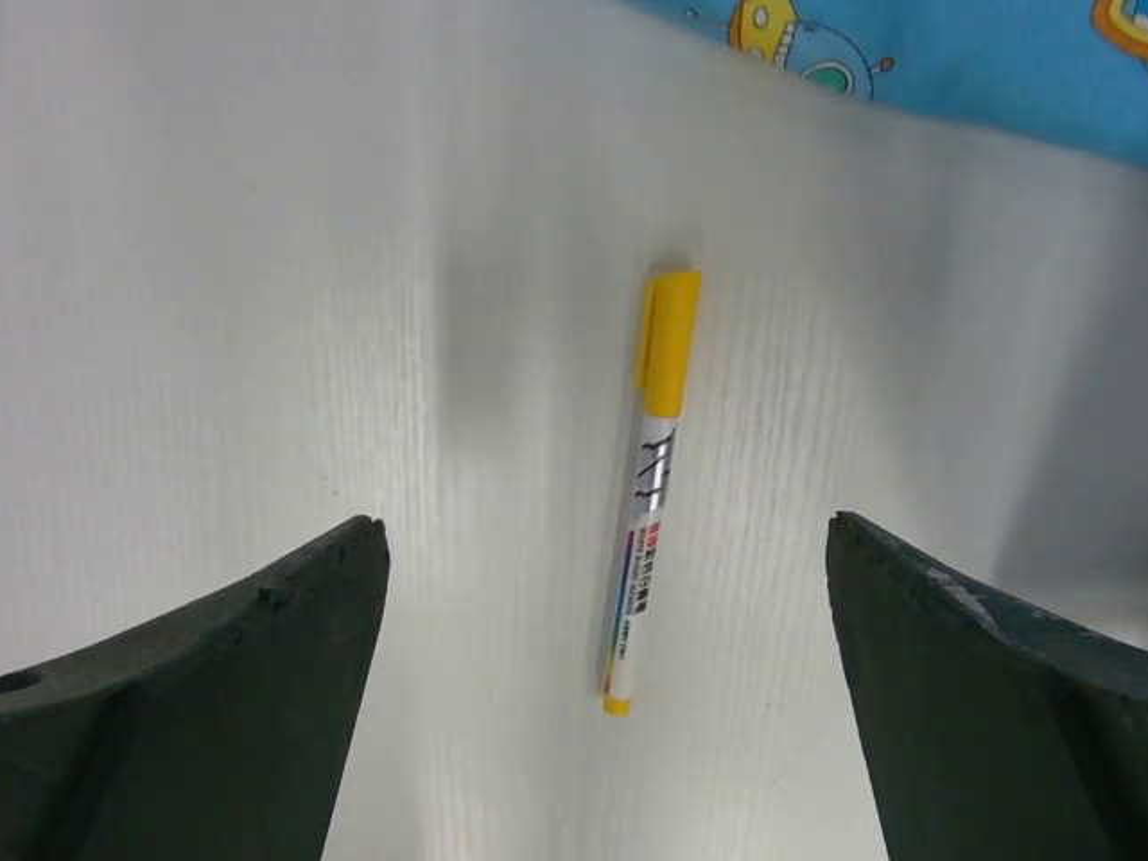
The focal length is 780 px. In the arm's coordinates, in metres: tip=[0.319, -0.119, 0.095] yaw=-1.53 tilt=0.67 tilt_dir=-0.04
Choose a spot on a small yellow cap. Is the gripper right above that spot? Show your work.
Small yellow cap: pixel (671, 296)
Spot straight below the gripper: (586, 434)
Gap right in the picture ≈ 0.024 m
Gap up in the picture ≈ 0.041 m
Picture right, in the arm's axes = (cos(yaw), sin(yaw)) = (cos(-1.53), sin(-1.53)) = (0.041, -0.999)
Picture up, in the arm's axes = (-sin(yaw), cos(yaw)) = (0.999, 0.041)
Move = gap right × picture right + gap up × picture up = 0.024 × (0.041, -0.999) + 0.041 × (0.999, 0.041) = (0.042, -0.022) m
New position = tip + move = (0.319, -0.119) + (0.042, -0.022) = (0.361, -0.141) m
Distance to move = √(0.042² + (-0.022)²) = 0.047 m
Lined up (within 0.02 m)? 0.047 ≥ 0.02, so no
